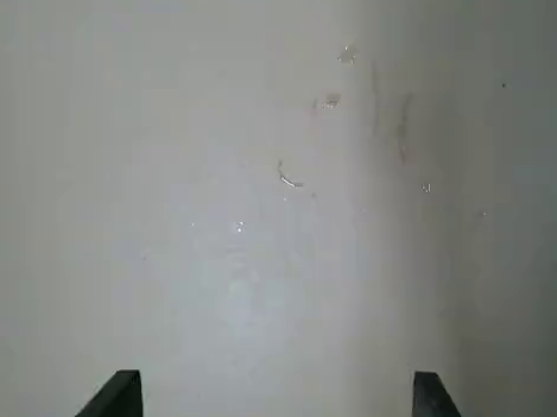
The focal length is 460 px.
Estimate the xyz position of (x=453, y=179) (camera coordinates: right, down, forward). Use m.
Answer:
(0.204, -0.033, 0.527)

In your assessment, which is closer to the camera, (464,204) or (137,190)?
(464,204)

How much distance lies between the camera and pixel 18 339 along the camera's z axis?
0.622 metres

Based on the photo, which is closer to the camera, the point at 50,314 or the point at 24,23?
the point at 24,23

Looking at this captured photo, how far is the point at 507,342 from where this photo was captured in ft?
1.790

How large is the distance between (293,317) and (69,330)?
0.297m

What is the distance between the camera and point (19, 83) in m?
0.574

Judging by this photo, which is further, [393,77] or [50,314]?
[50,314]

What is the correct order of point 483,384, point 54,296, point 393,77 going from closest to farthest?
point 393,77
point 483,384
point 54,296

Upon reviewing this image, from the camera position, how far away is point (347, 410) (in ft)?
1.913

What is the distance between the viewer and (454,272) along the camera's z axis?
54.2 cm

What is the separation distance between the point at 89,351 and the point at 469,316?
1.612 feet

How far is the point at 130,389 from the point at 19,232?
54.7 cm

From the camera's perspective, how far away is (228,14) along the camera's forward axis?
53.5 centimetres

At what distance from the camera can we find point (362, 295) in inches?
22.04

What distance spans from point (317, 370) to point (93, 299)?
30.3 cm

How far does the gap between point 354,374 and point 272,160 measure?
0.948ft

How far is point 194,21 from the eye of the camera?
541 mm

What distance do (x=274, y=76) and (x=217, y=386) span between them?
15.66 inches

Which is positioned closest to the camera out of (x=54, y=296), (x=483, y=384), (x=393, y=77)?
(x=393, y=77)

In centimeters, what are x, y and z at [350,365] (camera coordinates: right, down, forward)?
(9.3, 20.0, 57.4)

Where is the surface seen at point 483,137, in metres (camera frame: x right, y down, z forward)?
(0.235, -0.082, 0.517)

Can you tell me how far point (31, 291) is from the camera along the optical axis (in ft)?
2.002
